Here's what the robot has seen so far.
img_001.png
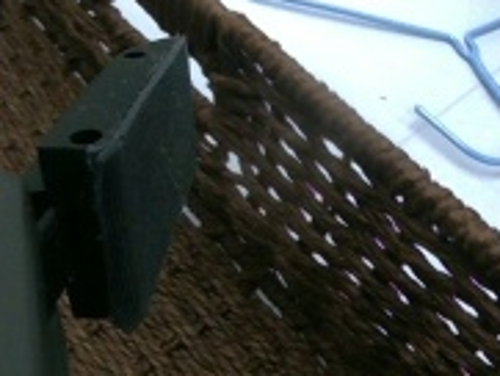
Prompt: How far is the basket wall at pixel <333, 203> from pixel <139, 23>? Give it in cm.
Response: 21.1 cm

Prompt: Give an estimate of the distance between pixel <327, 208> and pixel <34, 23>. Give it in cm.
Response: 22.8 cm

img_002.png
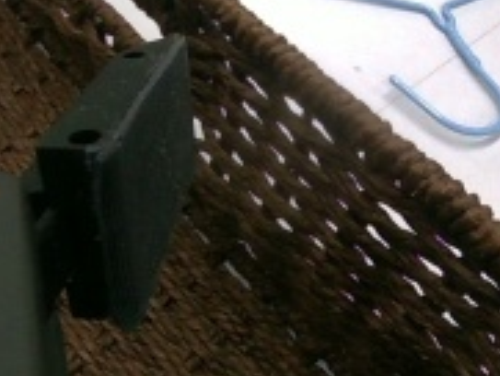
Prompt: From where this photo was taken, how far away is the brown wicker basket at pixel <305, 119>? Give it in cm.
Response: 16.2 cm

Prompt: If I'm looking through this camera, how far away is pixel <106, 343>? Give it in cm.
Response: 22.9 cm

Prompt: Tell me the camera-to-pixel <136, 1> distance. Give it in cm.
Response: 20.3 cm

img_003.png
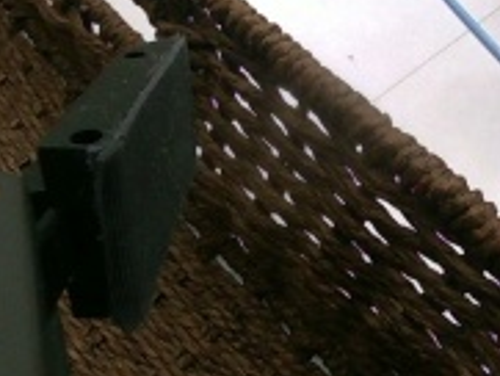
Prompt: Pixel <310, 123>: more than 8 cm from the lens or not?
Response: yep

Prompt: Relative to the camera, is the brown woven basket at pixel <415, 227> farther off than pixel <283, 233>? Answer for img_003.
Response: nope

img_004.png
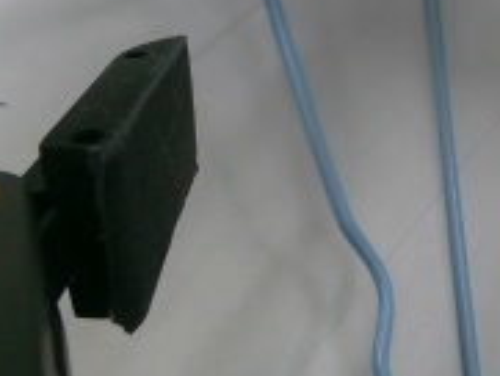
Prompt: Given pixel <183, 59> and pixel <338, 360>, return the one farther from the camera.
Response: pixel <338, 360>

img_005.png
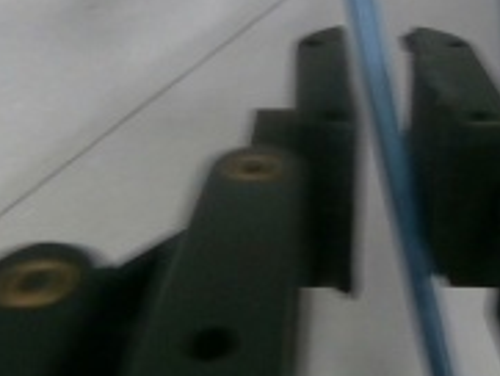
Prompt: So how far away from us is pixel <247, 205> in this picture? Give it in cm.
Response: 7.4 cm

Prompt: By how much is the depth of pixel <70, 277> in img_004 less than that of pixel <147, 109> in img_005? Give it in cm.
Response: 3.9 cm

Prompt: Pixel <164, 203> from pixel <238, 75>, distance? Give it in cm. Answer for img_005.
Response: 3.3 cm

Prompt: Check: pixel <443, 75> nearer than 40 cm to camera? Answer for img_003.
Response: yep

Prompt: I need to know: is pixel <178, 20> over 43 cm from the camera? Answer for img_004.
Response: nope

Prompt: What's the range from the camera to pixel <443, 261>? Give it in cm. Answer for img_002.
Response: 14.2 cm

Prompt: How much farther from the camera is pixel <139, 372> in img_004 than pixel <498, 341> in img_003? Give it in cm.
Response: 3.3 cm

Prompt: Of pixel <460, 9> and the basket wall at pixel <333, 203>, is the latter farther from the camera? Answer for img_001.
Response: nope

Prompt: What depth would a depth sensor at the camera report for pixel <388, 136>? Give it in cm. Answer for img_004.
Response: 19.9 cm

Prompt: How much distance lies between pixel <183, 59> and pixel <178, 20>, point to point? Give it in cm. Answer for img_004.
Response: 10.8 cm

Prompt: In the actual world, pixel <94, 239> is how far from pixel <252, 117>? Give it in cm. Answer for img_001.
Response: 12.0 cm

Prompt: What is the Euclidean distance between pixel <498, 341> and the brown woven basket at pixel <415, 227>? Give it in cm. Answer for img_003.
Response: 3.2 cm

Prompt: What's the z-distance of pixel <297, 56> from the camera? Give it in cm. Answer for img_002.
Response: 15.8 cm

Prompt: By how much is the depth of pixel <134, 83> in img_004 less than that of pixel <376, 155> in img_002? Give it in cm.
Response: 4.8 cm

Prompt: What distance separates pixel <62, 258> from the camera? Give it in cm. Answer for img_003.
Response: 8.5 cm

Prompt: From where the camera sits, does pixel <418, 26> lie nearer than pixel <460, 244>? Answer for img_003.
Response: nope

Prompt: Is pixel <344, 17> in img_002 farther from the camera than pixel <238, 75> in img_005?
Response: yep

